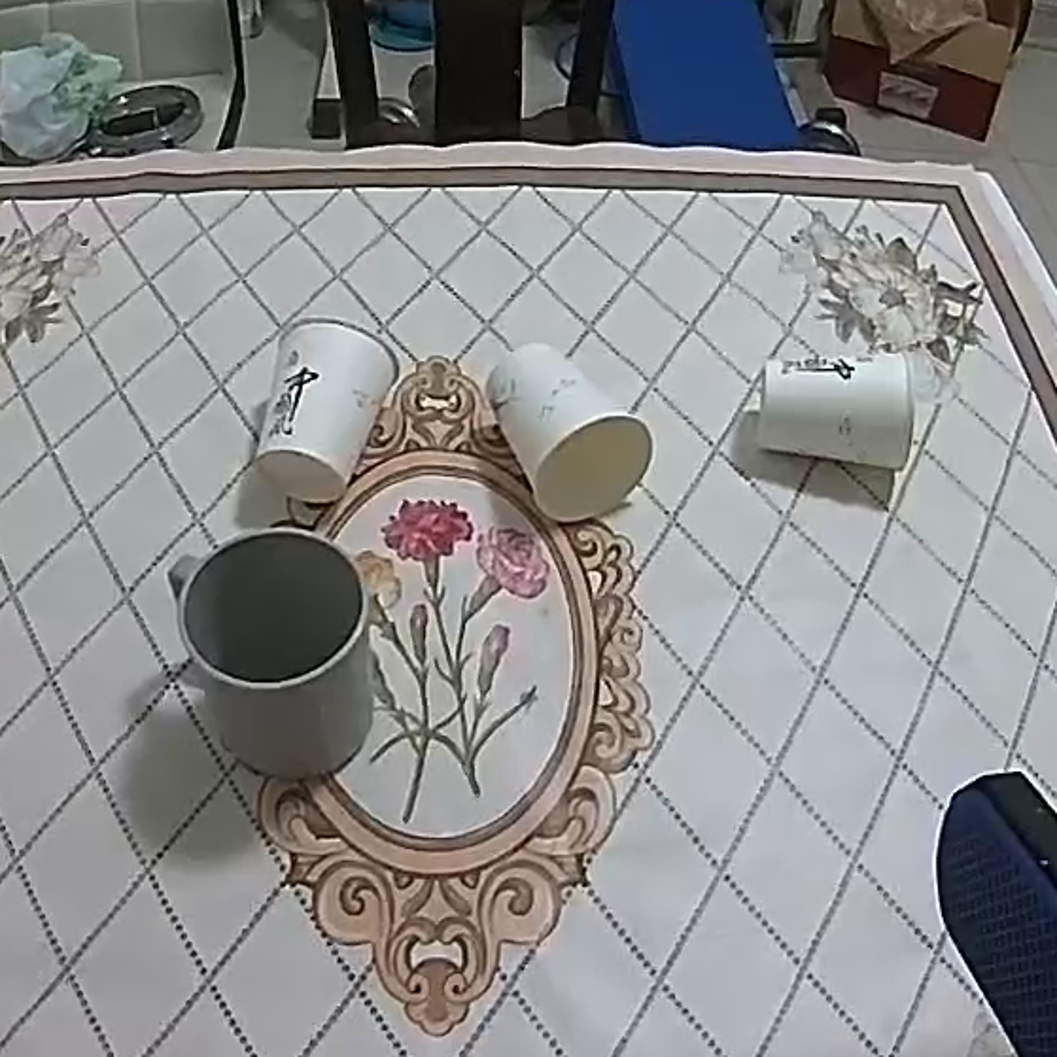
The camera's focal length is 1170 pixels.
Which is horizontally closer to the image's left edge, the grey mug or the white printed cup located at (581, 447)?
The grey mug
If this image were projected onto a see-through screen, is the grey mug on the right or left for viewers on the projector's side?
Left
